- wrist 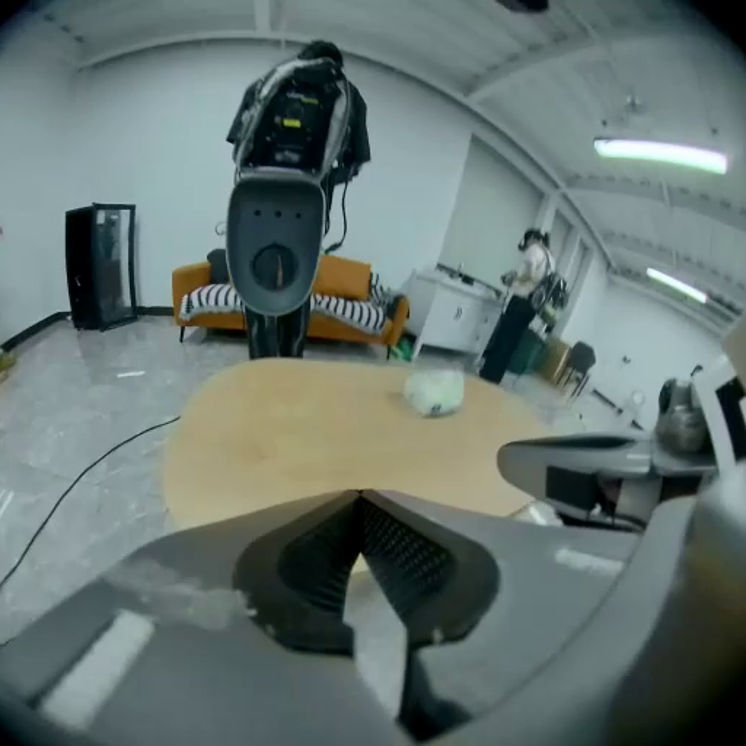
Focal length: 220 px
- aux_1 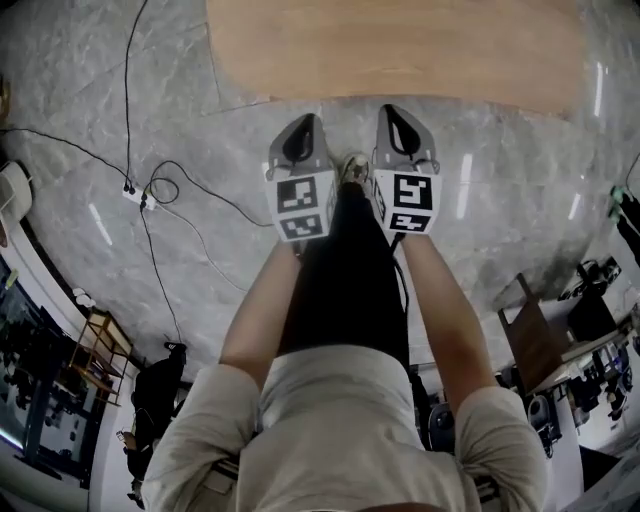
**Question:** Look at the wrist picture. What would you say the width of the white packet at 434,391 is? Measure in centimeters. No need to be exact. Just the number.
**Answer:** 12

